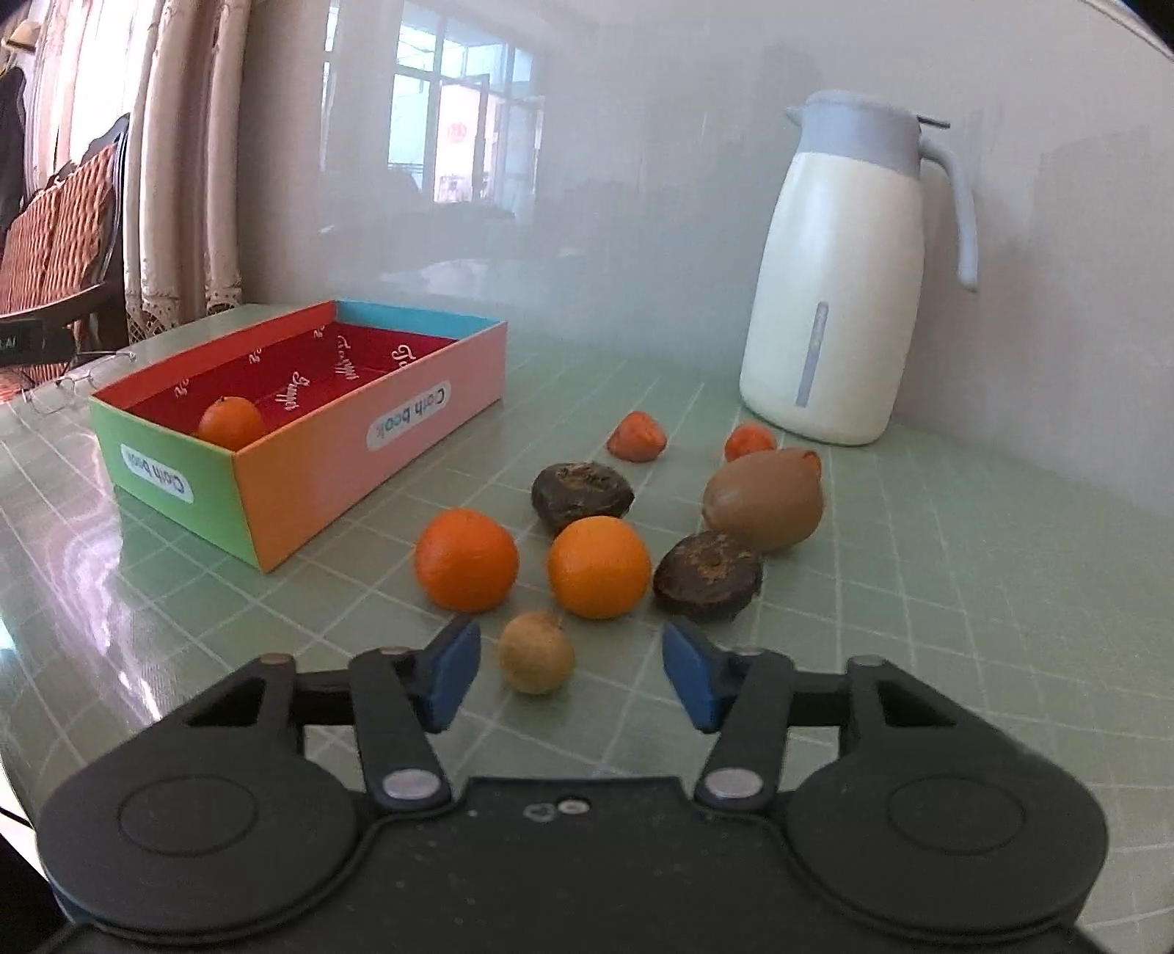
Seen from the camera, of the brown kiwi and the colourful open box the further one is the colourful open box.
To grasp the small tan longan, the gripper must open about 2.4 cm.
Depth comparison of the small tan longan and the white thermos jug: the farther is the white thermos jug.
